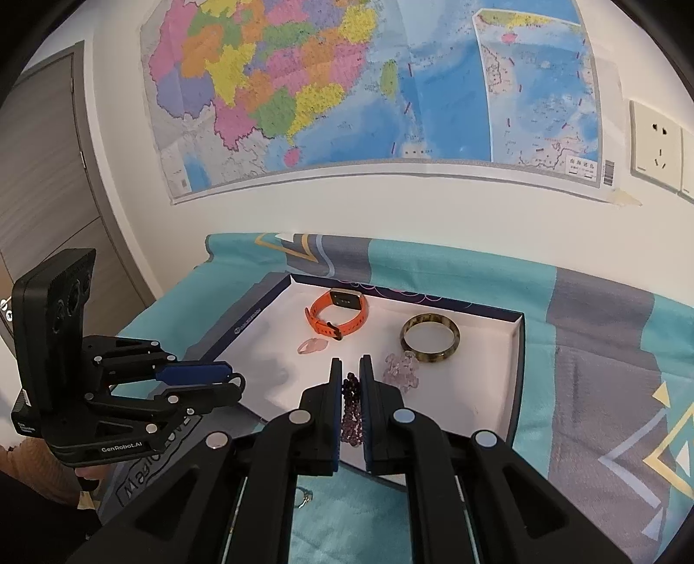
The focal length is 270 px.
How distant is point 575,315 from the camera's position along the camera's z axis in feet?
0.795

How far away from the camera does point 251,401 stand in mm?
240

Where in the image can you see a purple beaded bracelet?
[350,408]

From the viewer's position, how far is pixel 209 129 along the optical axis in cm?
39.0

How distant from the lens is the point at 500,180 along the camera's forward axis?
0.783 feet

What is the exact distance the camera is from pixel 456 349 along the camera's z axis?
245mm

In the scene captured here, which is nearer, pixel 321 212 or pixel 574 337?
pixel 574 337

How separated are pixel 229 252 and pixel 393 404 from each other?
0.550 meters

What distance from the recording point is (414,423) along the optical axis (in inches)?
2.93

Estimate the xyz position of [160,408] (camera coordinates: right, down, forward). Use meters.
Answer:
(-0.109, 0.063, 0.116)

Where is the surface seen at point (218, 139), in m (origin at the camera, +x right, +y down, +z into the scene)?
(-0.249, -0.307, 0.396)

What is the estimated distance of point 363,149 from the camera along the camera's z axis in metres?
0.299

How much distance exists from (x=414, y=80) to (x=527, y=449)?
0.372 metres

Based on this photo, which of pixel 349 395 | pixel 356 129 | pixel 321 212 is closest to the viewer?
pixel 349 395

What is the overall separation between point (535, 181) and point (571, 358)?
0.189 metres

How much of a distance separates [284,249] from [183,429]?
1.101 feet

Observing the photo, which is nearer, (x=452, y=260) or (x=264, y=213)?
(x=452, y=260)

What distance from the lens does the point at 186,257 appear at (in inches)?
30.36
